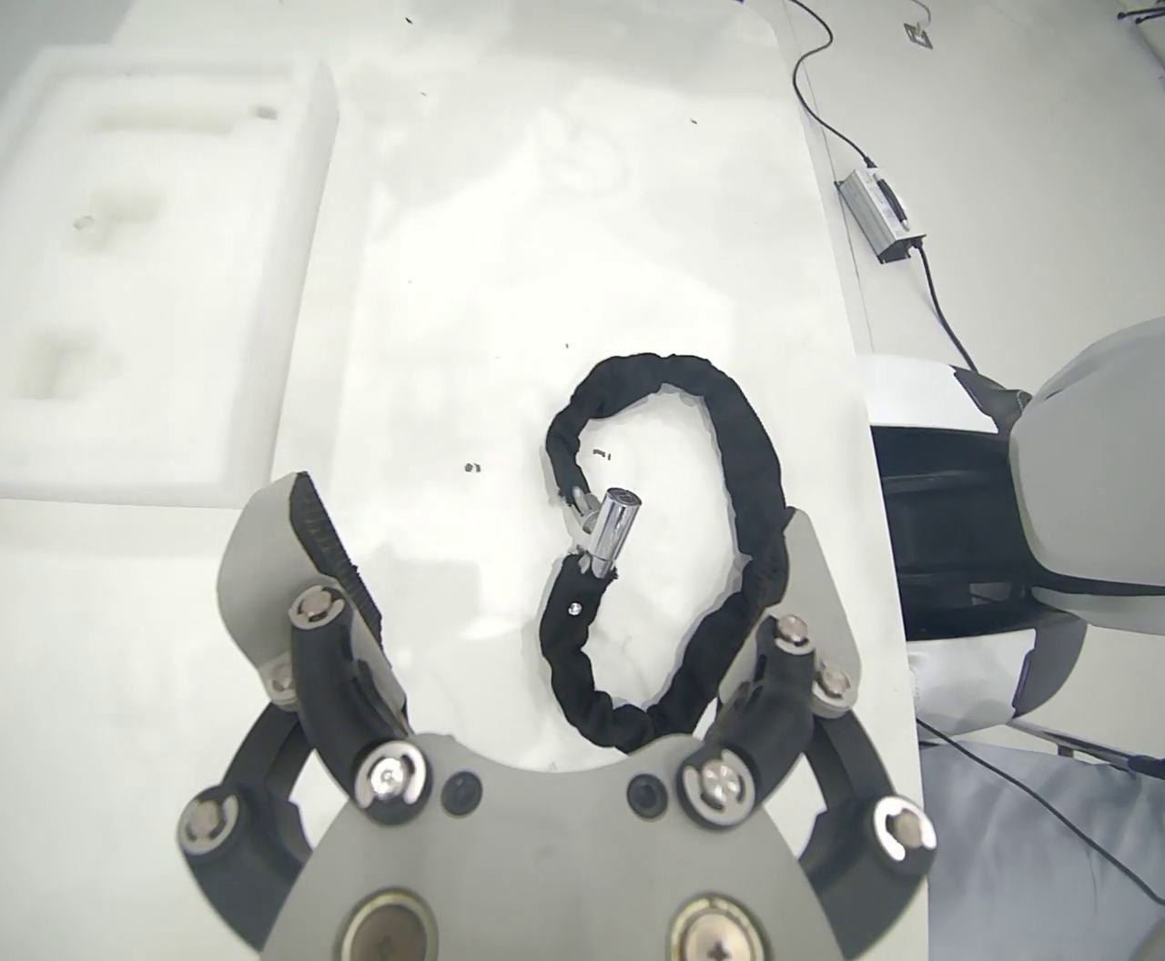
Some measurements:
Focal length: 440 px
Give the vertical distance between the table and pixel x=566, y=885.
roughly 19.6 centimetres
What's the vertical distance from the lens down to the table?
roughly 25.5 centimetres
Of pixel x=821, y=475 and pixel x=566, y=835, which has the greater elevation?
pixel x=566, y=835
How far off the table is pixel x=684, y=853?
roughly 19.6 centimetres
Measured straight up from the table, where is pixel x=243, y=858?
roughly 17.9 centimetres
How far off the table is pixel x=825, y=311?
roughly 0.0 centimetres
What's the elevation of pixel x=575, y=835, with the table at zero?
roughly 19.2 centimetres
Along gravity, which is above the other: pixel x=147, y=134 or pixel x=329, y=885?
pixel x=329, y=885
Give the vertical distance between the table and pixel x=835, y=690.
roughly 18.0 centimetres
